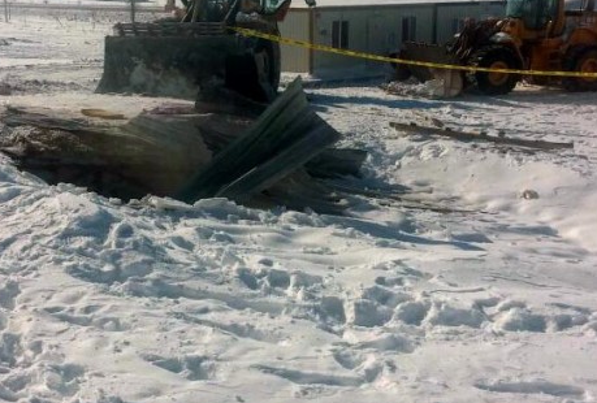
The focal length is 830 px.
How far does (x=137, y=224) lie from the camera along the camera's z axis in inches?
252

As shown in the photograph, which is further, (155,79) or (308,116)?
(155,79)

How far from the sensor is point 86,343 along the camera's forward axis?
14.4 feet

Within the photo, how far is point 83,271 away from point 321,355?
5.71 ft

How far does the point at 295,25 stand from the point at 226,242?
1971cm

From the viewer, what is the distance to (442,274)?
242 inches

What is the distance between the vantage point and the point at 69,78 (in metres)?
18.7

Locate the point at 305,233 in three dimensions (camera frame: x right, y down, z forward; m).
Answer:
(0.05, 0.27, 7.09)

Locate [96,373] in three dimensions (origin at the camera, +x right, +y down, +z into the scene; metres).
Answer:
(-1.00, 0.86, 4.07)

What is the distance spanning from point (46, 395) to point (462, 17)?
90.8ft

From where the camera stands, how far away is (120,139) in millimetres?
8603

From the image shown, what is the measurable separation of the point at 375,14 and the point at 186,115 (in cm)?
1736

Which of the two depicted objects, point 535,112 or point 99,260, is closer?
point 99,260

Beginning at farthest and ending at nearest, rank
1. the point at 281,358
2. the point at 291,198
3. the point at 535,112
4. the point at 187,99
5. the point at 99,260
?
the point at 535,112 → the point at 187,99 → the point at 291,198 → the point at 99,260 → the point at 281,358

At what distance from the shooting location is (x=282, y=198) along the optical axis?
8.23 meters

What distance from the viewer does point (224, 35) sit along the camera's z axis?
13.2 meters

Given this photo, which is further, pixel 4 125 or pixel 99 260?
pixel 4 125

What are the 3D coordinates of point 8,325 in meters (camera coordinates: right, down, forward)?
(-1.61, 0.69, 4.53)

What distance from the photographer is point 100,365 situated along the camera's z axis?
13.6 feet

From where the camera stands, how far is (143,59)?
1325cm

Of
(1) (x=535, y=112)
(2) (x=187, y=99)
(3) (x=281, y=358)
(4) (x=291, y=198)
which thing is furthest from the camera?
(1) (x=535, y=112)

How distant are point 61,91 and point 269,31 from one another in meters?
4.08

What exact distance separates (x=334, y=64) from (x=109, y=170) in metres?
17.2
